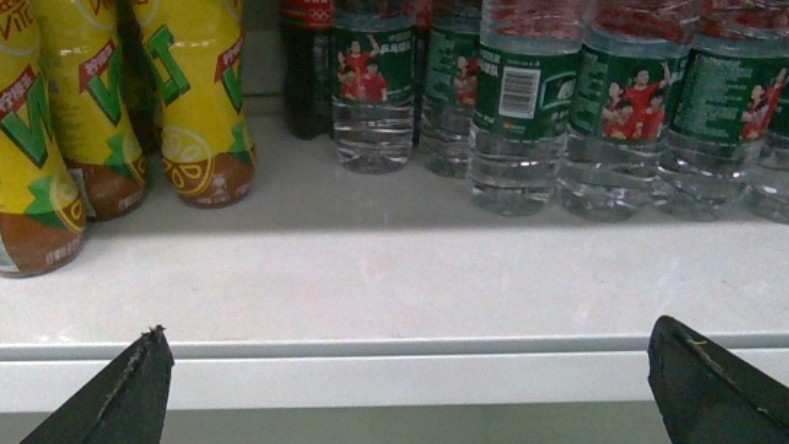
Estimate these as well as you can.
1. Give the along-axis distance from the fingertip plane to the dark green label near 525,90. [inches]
10.9 in.
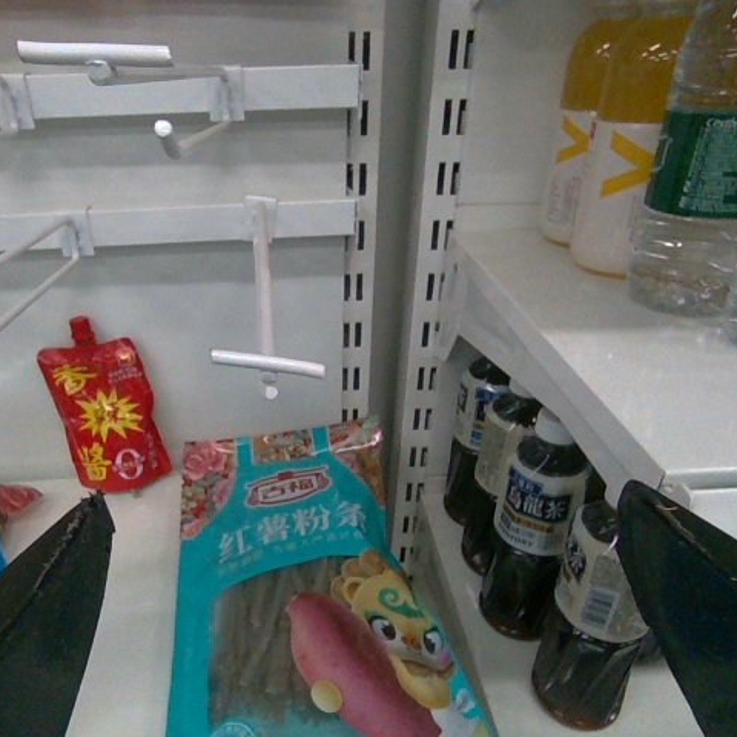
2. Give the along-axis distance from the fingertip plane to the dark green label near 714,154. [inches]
10.5 in.
